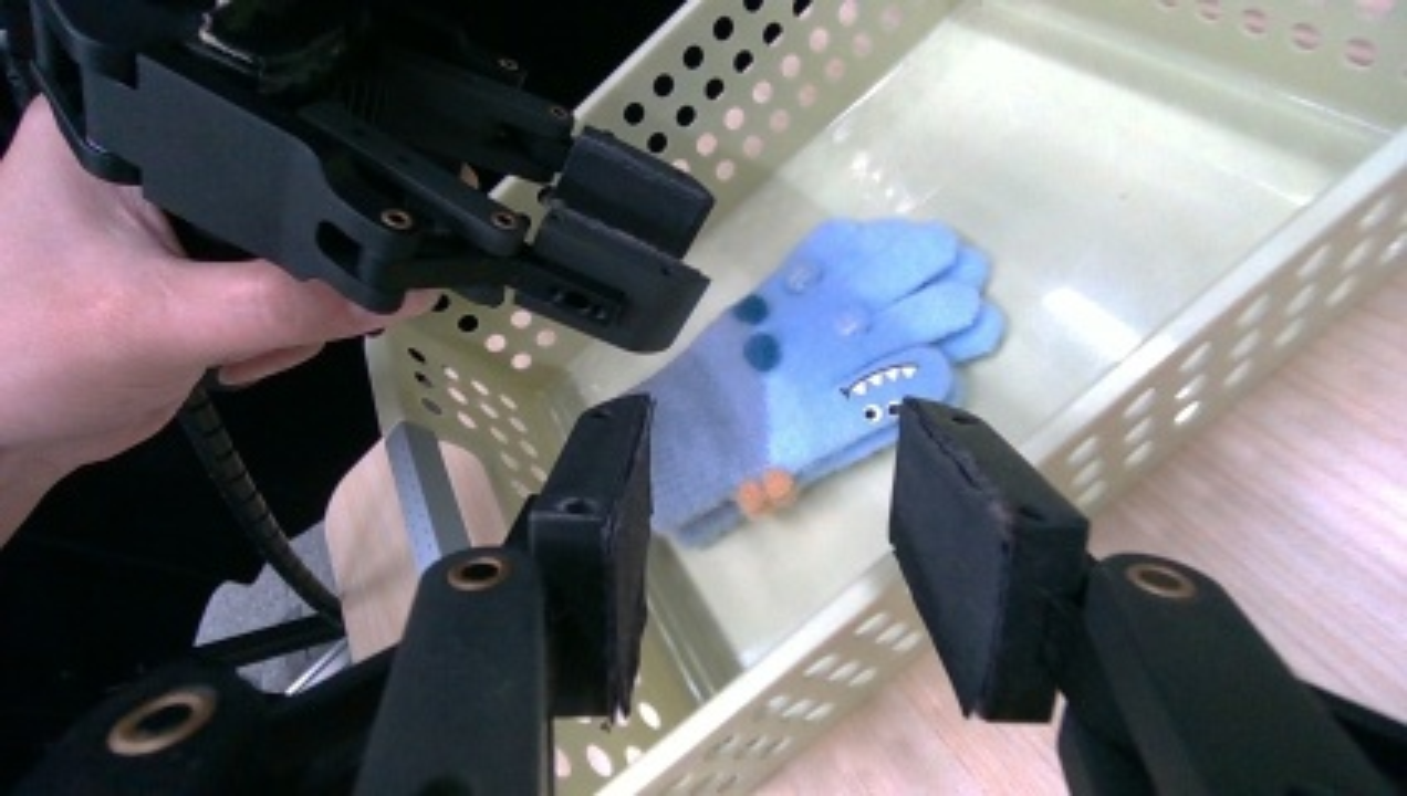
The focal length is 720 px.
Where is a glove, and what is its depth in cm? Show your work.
Position in the image: (847, 336)
Endpoints: (741, 304), (873, 453)
Size in the image = √((873 − 741)² + (453 − 304)²) = 199 px
Physical size ≈ 7.0 cm
Depth = focal length × physical size / size in the image = 720 × 7.0 / 199 = 25.3 cm
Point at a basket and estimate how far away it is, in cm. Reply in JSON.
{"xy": [1149, 140], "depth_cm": 23.6}
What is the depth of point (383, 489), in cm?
36.7
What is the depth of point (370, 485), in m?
0.374
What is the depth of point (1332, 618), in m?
0.164
